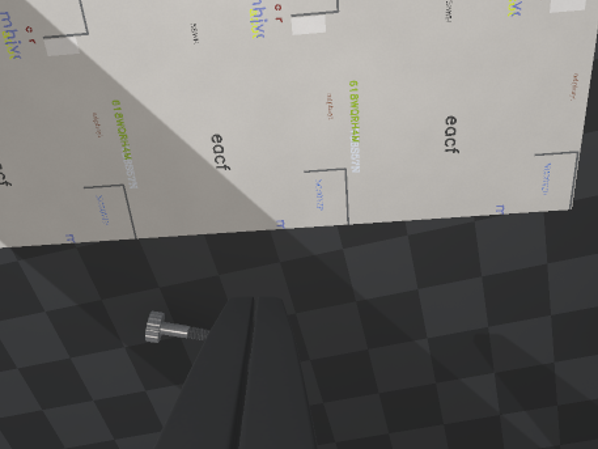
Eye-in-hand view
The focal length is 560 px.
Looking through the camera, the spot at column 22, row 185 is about 244mm away.
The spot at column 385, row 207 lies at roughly 248mm from the camera.
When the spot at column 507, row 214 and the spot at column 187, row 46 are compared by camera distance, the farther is the spot at column 507, row 214.
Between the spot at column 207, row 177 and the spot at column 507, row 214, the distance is 133mm.
